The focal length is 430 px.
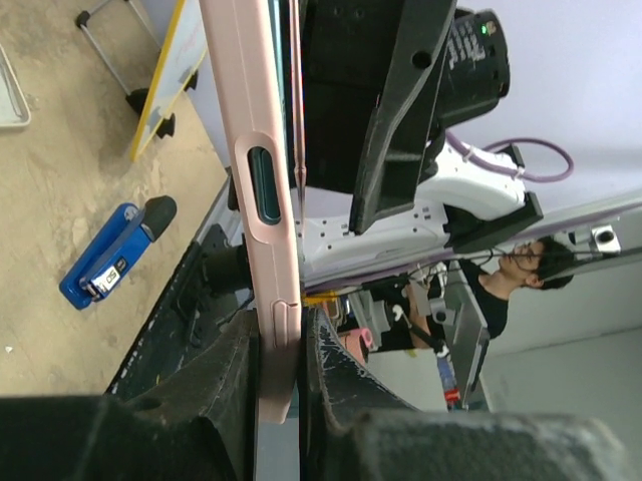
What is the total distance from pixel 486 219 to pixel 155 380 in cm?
41.6

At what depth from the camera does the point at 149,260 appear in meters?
0.512

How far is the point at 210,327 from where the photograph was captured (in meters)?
0.584

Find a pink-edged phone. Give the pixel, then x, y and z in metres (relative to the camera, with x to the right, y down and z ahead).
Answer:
(262, 150), at (-0.012, -0.018, 0.088)

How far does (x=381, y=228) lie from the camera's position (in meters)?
0.548

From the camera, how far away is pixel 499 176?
17.91 inches

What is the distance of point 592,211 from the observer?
0.817 m

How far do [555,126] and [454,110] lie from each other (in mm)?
578

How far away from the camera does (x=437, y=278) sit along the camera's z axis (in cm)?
105.8

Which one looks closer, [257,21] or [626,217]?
[257,21]

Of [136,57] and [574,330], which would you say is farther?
[574,330]

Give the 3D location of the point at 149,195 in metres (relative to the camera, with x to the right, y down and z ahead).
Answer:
(-0.220, -0.057, 0.546)

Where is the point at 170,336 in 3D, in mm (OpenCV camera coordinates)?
(-180, 114, 504)

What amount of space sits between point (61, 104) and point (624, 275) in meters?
3.258

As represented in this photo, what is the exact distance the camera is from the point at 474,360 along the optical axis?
2.678 ft

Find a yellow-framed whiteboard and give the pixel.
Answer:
(178, 70)

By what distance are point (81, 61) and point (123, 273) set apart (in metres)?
0.265

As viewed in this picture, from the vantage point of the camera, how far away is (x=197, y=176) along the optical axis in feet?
2.262

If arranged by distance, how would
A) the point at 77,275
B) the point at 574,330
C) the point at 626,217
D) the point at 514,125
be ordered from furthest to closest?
1. the point at 574,330
2. the point at 626,217
3. the point at 514,125
4. the point at 77,275
